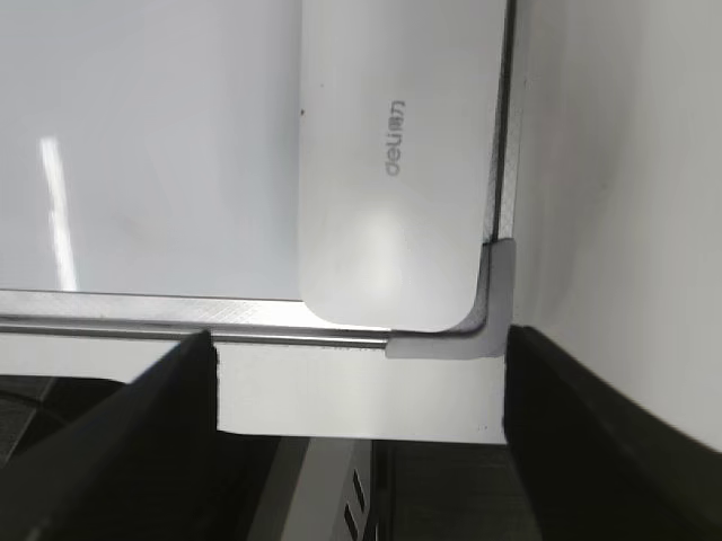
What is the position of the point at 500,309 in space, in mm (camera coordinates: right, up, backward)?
(54, -23, -218)

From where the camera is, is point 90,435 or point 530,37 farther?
point 530,37

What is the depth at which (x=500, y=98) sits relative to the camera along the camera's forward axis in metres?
0.207

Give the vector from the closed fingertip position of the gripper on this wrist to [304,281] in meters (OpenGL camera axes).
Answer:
(-0.021, 0.014, -0.085)

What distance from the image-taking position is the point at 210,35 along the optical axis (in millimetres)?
213

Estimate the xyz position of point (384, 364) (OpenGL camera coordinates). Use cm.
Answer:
(0.9, -5.0, -24.1)

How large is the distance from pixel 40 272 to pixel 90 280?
2.2 cm

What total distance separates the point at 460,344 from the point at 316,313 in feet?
0.197

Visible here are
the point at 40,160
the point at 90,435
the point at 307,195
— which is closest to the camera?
the point at 90,435

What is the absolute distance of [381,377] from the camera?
24.2 cm

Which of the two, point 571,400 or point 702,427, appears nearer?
point 571,400

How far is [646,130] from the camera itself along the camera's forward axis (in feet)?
0.694

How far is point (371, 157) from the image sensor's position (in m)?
0.198

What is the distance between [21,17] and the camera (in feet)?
0.717

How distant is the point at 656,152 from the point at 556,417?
6.21 inches

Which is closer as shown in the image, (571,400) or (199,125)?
(571,400)

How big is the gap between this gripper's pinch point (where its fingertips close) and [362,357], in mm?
121

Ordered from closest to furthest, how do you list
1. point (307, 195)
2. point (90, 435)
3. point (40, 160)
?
point (90, 435), point (307, 195), point (40, 160)

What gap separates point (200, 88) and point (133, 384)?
6.02 inches

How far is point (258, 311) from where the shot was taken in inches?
9.15

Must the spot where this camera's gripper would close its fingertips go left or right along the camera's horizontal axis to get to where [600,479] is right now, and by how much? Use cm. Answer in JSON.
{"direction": "right", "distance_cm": 3.4}

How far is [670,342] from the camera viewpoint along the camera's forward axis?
0.229m

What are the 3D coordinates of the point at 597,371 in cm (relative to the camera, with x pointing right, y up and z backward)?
(9.9, -5.1, -23.6)

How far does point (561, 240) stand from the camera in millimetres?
223

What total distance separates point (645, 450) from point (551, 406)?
22mm

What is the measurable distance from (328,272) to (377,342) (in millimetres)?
41

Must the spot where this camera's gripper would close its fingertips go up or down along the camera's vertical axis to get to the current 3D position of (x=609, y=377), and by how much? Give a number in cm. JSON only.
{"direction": "down", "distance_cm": 2.8}
